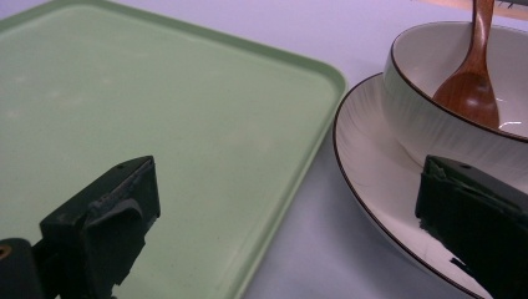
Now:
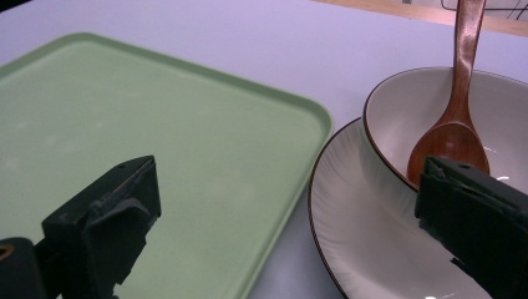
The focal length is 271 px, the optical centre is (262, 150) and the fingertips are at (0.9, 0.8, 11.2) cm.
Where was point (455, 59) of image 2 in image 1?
[474, 14]
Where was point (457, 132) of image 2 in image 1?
[474, 81]
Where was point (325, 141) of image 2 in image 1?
[341, 97]
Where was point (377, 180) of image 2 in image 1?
[407, 114]
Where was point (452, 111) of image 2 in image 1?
[472, 61]
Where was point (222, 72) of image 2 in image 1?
[232, 36]
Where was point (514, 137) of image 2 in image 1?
[526, 87]
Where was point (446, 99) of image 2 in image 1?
[465, 50]
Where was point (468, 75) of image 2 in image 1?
[487, 28]
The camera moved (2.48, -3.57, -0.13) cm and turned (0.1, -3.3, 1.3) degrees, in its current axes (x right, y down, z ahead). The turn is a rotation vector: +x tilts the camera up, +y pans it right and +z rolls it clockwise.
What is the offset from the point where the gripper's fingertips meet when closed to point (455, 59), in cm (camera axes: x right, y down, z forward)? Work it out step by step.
In image 1: (474, 14)
Lens distortion: small
With the camera's turn undone = (474, 14) rotated by (-0.1, 3.3, -1.3) degrees = (497, 3)
Parallax in y = 3 - 59 = -56 px
Pixels from centre = 3 - 150 = -147 px
Depth = (focal length * move down - pixels from centre * move ahead) / parallax = (271 * (-3.57) - (-147) * (-0.13)) / (-56) = (-967.47 - 19.11) / (-56) = -986.58 / (-56) = 17.6 cm
Right of the camera = (x - centre x) * depth / focal length = (455 - 262) * 17.6 / 271 = 12.5 cm
Down from the camera = (y - centre y) * depth / focal length = (59 - 150) * 17.6 / 271 = -5.9 cm
From the fingertips = (right, down, depth) - fingertips = (12.5, -5.9, 17.6) - (0.9, 0.8, 11.2) = (11.6, -6.7, 6.4) cm
Would the fingertips close on that exact spot? no
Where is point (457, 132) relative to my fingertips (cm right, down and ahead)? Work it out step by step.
In image 1: (474, 81)
Lens distortion: small
With the camera's turn undone = (474, 81) rotated by (-0.1, 3.3, -1.3) degrees = (499, 73)
Parallax in y = 73 - 132 = -59 px
Pixels from centre = 73 - 150 = -77 px
Depth = (focal length * move down - pixels from centre * move ahead) / parallax = (271 * (-3.57) - (-77) * (-0.13)) / (-59) = (-967.47 - 10.01) / (-59) = -977.48 / (-59) = 16.6 cm
Right of the camera ~ 12.1 cm
Down from the camera ~ -1.1 cm
From the fingertips = (right, down, depth) - fingertips = (12.1, -1.1, 16.6) - (0.9, 0.8, 11.2) = (11.2, -1.9, 5.4) cm
Would the fingertips close on that exact spot? no
